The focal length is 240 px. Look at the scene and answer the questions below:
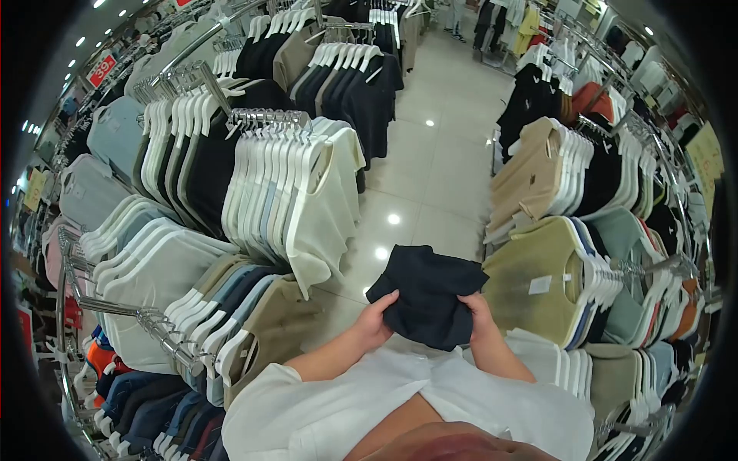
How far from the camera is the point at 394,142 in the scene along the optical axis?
1.79 meters

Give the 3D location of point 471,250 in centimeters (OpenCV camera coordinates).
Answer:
(65.8, 11.7, 144.3)

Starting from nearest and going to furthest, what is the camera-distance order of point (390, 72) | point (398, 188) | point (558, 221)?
point (558, 221) → point (390, 72) → point (398, 188)

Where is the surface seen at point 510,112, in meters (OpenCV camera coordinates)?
(0.824, -0.706, 1.080)

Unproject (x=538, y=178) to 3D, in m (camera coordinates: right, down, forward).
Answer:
(0.655, -0.213, 0.738)

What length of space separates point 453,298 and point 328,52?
89.1cm

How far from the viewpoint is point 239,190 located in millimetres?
559

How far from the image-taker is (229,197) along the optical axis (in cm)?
55.5

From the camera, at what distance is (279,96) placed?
0.64 meters

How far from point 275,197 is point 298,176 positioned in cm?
7.9

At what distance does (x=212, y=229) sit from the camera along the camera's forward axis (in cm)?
53.2

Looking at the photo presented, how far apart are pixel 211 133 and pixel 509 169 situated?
117.7 centimetres

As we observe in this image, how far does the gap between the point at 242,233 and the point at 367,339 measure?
1.355ft

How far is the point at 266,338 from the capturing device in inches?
21.00

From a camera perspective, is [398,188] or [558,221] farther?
[398,188]

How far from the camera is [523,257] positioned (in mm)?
769

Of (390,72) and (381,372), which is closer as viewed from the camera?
(381,372)

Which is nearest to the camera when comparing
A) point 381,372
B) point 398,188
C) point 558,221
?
point 381,372

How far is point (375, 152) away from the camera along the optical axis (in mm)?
1258

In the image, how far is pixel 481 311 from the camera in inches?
14.48

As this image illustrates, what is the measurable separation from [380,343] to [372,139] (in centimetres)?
95.8

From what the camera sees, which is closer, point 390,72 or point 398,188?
point 390,72

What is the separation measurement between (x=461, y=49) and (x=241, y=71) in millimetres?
2653
